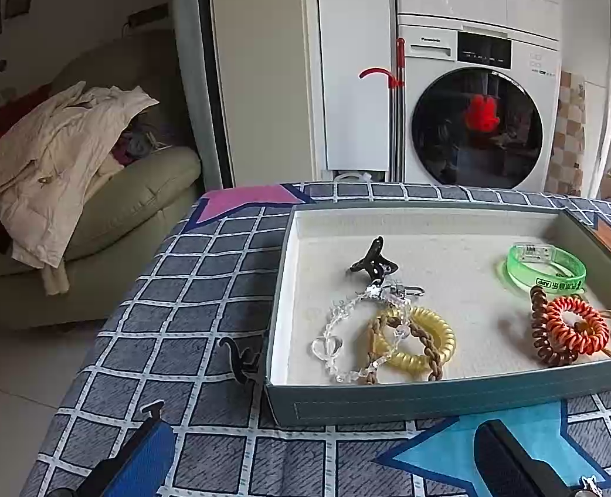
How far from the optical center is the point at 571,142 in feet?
3.685

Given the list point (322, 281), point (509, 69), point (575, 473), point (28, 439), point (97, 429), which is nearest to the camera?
point (575, 473)

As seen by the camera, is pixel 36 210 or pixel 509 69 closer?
pixel 36 210

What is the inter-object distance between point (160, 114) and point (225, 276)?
1044mm

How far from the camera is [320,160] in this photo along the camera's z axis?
120.2 centimetres

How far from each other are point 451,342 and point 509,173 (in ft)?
4.107

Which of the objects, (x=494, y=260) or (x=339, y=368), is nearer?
(x=339, y=368)

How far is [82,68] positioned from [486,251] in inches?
66.67

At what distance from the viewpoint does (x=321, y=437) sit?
0.170 metres

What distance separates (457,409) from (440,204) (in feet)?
0.726

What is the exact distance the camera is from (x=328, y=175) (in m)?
1.394

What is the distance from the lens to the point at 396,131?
3.480ft

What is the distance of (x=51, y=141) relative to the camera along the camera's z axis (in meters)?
0.821

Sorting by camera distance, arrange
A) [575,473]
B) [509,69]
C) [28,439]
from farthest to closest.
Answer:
[509,69] > [28,439] > [575,473]

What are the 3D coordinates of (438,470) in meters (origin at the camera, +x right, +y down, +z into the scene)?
(0.066, 0.107, 0.145)

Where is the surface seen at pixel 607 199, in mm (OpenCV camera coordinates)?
(945, -213, 856)

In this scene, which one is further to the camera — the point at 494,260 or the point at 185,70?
the point at 185,70

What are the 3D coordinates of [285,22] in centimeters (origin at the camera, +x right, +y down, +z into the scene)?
(-6.2, -63.0, 85.9)

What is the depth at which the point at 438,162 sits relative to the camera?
1.245 meters

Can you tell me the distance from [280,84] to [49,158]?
2.219ft

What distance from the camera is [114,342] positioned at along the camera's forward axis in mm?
251

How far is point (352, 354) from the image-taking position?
8.46 inches

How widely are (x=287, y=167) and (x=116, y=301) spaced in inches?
25.14
